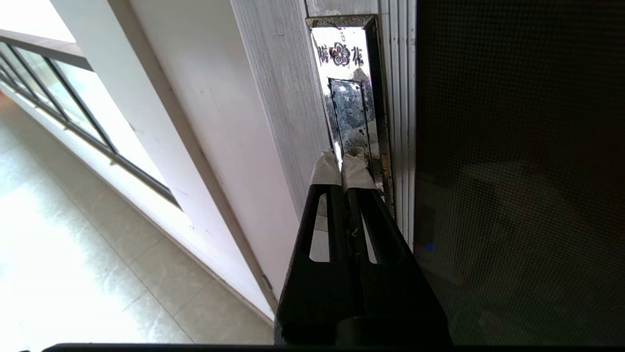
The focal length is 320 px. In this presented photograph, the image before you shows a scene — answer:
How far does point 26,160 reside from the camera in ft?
9.769

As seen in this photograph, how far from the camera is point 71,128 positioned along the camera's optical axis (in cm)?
231.4

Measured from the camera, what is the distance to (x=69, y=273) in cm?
200.4

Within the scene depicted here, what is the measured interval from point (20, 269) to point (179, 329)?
135.8cm

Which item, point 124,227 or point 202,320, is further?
point 124,227

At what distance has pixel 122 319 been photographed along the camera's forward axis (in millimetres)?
1732

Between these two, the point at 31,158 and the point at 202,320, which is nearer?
the point at 202,320

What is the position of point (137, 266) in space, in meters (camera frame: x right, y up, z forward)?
(-1.105, -0.566, 1.964)

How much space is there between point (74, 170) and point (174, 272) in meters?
1.631

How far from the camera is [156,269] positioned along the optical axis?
6.309ft

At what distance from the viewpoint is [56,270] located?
2.038 m

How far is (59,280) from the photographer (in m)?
1.976

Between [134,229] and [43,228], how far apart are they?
0.779 metres

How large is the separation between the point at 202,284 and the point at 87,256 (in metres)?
0.924

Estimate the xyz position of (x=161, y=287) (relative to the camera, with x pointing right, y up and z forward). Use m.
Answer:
(-0.889, -0.648, 1.830)

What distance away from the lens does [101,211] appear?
233.5 cm

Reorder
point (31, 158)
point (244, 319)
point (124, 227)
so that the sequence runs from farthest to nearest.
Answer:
1. point (31, 158)
2. point (124, 227)
3. point (244, 319)

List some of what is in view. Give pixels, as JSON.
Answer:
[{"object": "shiny chrome latch plate", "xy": [349, 98]}]
